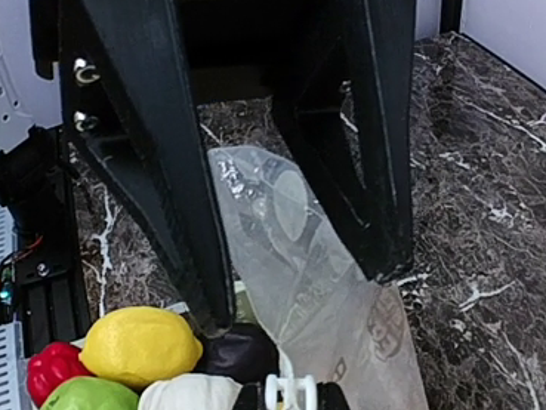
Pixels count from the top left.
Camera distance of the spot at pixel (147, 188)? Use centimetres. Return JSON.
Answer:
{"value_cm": 12.0}
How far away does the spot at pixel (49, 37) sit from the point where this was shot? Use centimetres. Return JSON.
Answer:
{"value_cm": 12.9}
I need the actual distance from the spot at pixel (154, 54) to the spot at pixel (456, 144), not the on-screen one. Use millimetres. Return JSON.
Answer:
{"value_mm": 609}
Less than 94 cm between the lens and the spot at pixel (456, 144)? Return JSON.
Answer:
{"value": true}
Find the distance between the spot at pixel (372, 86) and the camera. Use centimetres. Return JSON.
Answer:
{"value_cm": 11.4}
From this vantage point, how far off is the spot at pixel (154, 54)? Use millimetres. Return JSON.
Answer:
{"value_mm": 92}
